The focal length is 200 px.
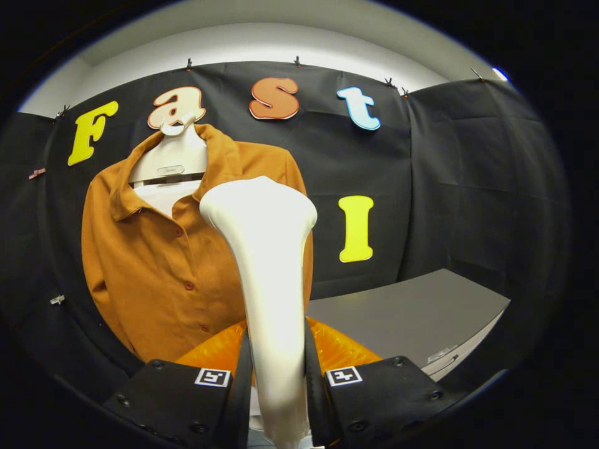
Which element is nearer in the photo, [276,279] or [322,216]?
[276,279]

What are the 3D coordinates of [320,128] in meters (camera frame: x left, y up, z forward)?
(-0.094, 0.450, 0.752)

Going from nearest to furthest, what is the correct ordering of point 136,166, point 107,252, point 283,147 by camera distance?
point 107,252 → point 136,166 → point 283,147

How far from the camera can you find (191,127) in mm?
283

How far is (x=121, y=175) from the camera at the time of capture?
8.40 inches

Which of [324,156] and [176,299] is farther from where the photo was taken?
[324,156]

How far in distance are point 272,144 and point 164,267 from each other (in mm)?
622

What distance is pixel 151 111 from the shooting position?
1.698 ft

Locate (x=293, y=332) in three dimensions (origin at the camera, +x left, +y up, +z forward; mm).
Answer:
(2, -70, 101)

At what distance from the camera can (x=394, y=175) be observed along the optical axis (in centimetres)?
90.9

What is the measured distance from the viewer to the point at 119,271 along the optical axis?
228 millimetres

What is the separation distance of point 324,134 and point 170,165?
26.09 inches

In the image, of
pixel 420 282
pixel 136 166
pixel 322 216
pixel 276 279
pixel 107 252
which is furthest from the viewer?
pixel 322 216

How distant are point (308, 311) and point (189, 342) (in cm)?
26.3

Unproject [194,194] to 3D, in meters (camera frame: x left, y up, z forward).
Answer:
(0.140, 0.049, 0.248)

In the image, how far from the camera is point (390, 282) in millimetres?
1009

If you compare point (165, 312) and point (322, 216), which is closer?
point (165, 312)

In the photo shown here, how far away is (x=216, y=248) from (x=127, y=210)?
0.152 meters

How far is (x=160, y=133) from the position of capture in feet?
0.858

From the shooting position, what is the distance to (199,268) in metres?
0.272

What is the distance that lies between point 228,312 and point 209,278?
7.2 cm

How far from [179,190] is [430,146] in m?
1.133

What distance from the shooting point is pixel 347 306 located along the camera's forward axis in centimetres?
42.4
